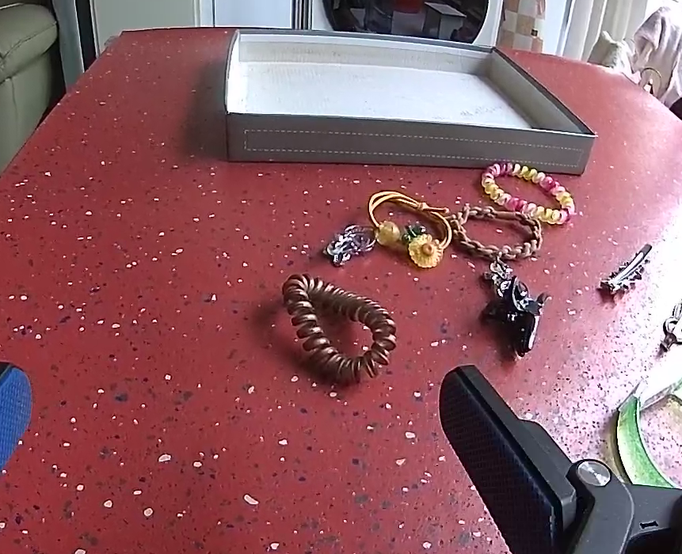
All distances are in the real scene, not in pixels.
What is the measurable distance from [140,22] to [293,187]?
94.8cm

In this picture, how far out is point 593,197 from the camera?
35.0cm

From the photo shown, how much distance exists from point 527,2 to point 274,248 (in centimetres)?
149.1

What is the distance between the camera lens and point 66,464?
157mm

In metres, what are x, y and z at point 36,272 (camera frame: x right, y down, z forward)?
(-0.163, 0.001, 0.228)

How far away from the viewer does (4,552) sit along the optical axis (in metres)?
0.125

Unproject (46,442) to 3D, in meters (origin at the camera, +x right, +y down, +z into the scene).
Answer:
(-0.113, 0.070, 0.161)

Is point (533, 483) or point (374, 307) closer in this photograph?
point (533, 483)

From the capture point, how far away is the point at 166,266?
243mm

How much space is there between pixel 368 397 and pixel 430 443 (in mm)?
33

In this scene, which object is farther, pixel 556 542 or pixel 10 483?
pixel 10 483

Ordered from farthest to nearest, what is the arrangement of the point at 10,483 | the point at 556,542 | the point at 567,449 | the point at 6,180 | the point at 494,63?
the point at 494,63 > the point at 6,180 > the point at 567,449 > the point at 10,483 > the point at 556,542

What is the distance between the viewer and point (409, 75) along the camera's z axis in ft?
1.567

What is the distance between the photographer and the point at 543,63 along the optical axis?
60.6cm

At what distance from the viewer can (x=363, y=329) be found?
230 millimetres

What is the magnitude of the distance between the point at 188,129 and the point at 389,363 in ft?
0.816

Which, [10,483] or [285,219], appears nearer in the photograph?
[10,483]

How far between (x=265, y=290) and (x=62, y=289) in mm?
106

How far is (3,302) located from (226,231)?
0.427 feet

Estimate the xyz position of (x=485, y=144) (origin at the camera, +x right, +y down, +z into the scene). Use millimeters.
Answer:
(109, -93, 339)

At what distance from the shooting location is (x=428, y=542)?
0.522ft

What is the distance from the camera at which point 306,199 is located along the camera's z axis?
29.9cm

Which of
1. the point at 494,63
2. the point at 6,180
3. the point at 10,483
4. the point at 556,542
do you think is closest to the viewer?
the point at 556,542
